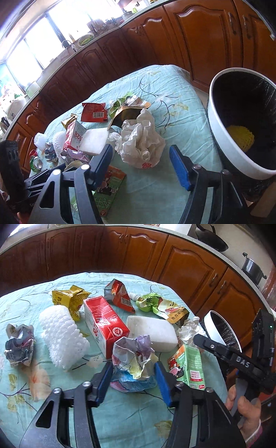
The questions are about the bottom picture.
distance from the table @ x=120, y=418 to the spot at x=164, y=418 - 6.0 cm
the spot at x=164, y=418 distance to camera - 11.1 cm
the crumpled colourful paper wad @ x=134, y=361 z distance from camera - 10.4 cm
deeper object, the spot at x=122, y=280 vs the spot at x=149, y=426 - the spot at x=122, y=280
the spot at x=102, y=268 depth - 116.5 cm
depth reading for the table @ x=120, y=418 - 10.2 cm
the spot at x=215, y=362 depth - 19.5 cm
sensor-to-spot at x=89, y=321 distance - 14.7 cm
